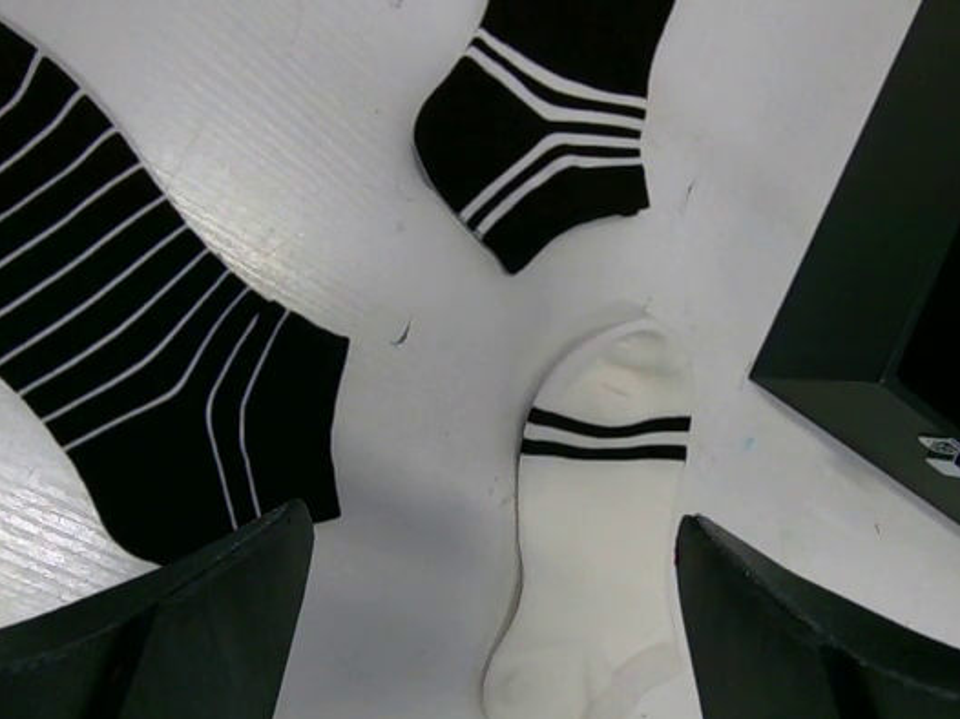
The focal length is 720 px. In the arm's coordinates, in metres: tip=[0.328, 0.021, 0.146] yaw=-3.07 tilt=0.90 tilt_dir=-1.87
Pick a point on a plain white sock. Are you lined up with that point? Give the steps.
Plain white sock: pixel (586, 646)
Going straight down, the gripper lands at: (360, 467)
Error right in the image ≈ 0.098 m
Error up in the image ≈ -0.081 m
Image right, in the arm's axes = (cos(yaw), sin(yaw)) = (cos(-3.07), sin(-3.07)) = (-0.997, -0.072)
Image up, in the arm's axes = (-sin(yaw), cos(yaw)) = (0.072, -0.997)
Move = error right × image right + error up × image up = 0.098 × (-0.997, -0.072) + (-0.081) × (0.072, -0.997) = (-0.104, 0.074) m
New position = tip + move = (0.328, 0.021) + (-0.104, 0.074) = (0.224, 0.095) m
Distance to move = √((-0.104)² + 0.074²) = 0.128 m
Lined up (within 0.02 m)? 0.128 ≥ 0.02, so no
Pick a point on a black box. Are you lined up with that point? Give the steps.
Black box: pixel (939, 336)
Going straight down, the gripper lands at: (360, 467)
Error right in the image ≈ 0.264 m
Error up in the image ≈ 0.060 m
Image right, in the arm's axes = (cos(yaw), sin(yaw)) = (cos(-3.07), sin(-3.07)) = (-0.997, -0.072)
Image up, in the arm's axes = (-sin(yaw), cos(yaw)) = (0.072, -0.997)
Move = error right × image right + error up × image up = 0.264 × (-0.997, -0.072) + 0.060 × (0.072, -0.997) = (-0.259, -0.079) m
New position = tip + move = (0.328, 0.021) + (-0.259, -0.079) = (0.069, -0.058) m
Distance to move = √((-0.259)² + (-0.079)²) = 0.271 m
Lined up (within 0.02 m)? 0.271 ≥ 0.02, so no
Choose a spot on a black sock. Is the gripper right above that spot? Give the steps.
Black sock: pixel (530, 132)
Going straight down, the gripper lands at: (360, 467)
Error right in the image ≈ 0.063 m
Error up in the image ≈ 0.132 m
Image right, in the arm's axes = (cos(yaw), sin(yaw)) = (cos(-3.07), sin(-3.07)) = (-0.997, -0.072)
Image up, in the arm's axes = (-sin(yaw), cos(yaw)) = (0.072, -0.997)
Move = error right × image right + error up × image up = 0.063 × (-0.997, -0.072) + 0.132 × (0.072, -0.997) = (-0.053, -0.136) m
New position = tip + move = (0.328, 0.021) + (-0.053, -0.136) = (0.275, -0.115) m
Distance to move = √((-0.053)² + (-0.136)²) = 0.146 m
Lined up (within 0.02 m)? 0.146 ≥ 0.02, so no
